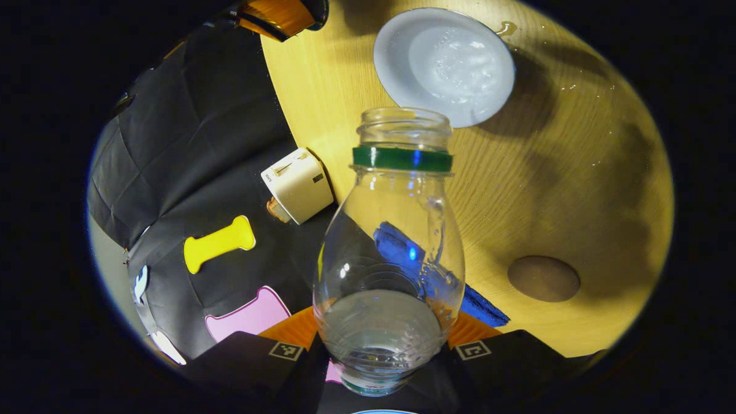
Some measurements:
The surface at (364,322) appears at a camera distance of 2.5 inches.
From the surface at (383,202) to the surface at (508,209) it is 5.1 inches.
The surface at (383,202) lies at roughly 2.8 inches from the camera.
